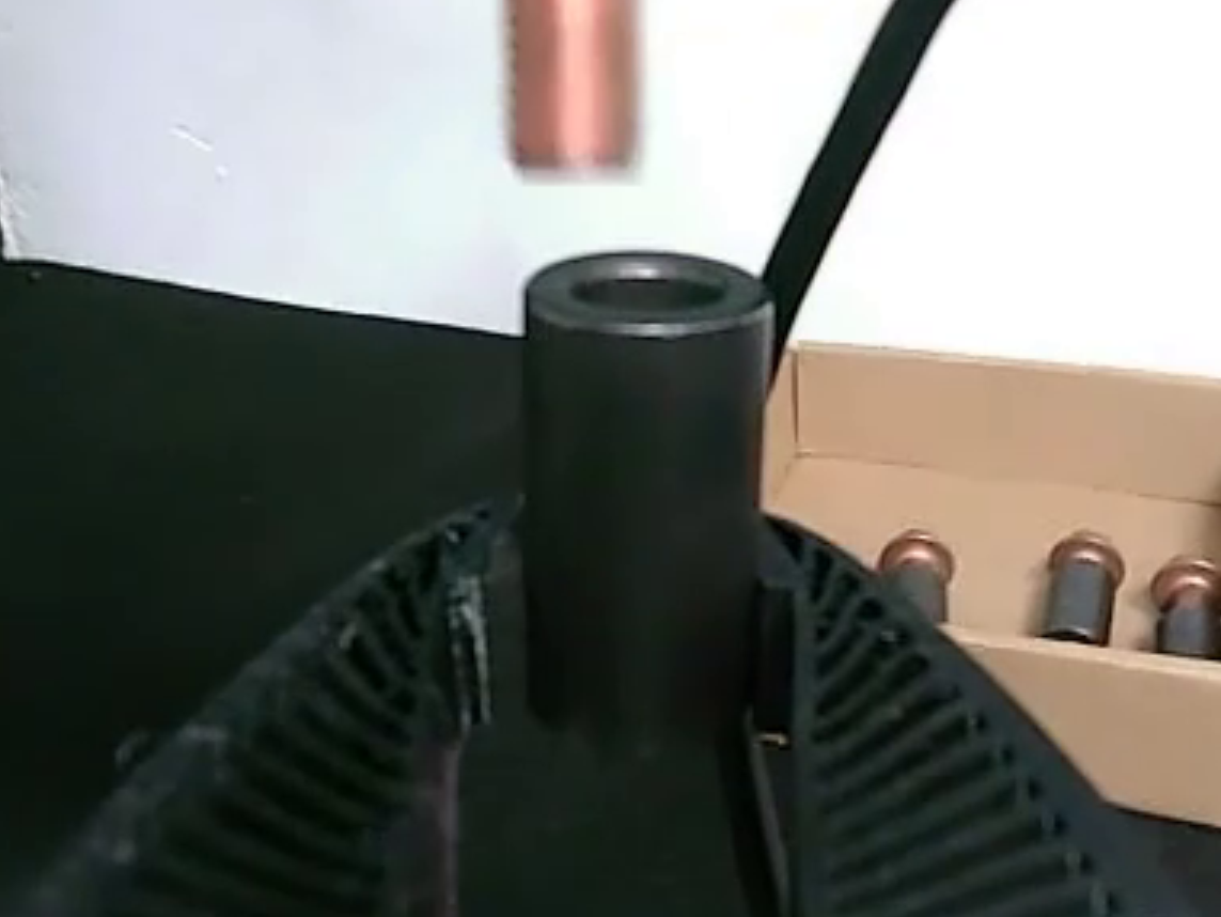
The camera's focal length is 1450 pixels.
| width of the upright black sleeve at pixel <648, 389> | 2 cm |
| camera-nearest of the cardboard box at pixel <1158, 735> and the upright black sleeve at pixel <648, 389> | the upright black sleeve |
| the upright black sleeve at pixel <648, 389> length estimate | 4 cm |
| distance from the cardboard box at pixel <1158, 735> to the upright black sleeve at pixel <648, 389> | 26 cm |
